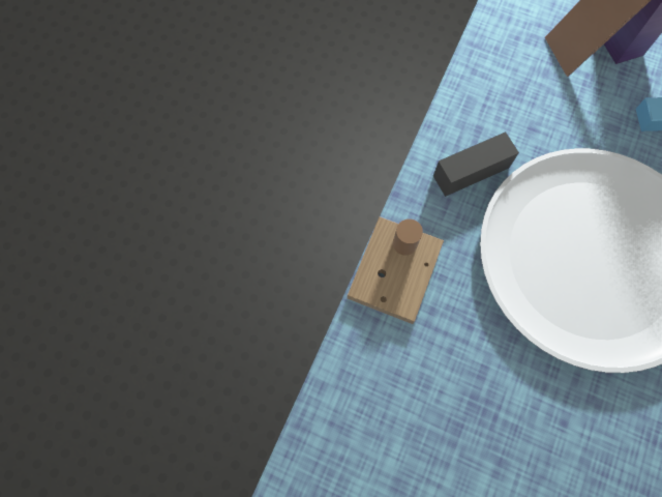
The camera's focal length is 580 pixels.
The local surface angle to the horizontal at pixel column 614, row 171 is 23 deg.
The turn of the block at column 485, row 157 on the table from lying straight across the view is 25 deg.
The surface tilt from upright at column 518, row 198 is 72 deg.
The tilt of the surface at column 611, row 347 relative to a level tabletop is 17 deg.
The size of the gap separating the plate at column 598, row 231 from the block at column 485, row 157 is 1 cm.
